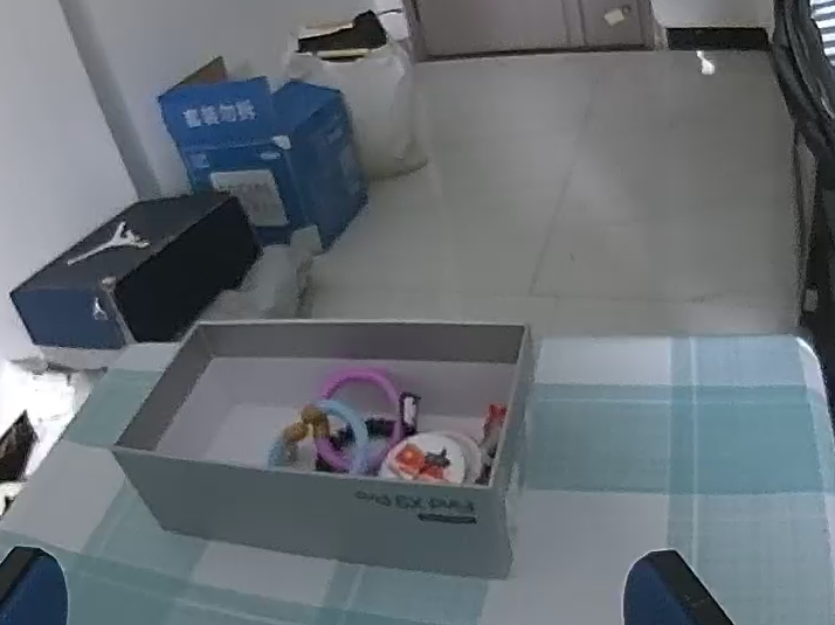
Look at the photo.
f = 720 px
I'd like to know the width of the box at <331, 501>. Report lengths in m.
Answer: 0.116 metres
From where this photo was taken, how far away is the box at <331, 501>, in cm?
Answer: 28.6 centimetres
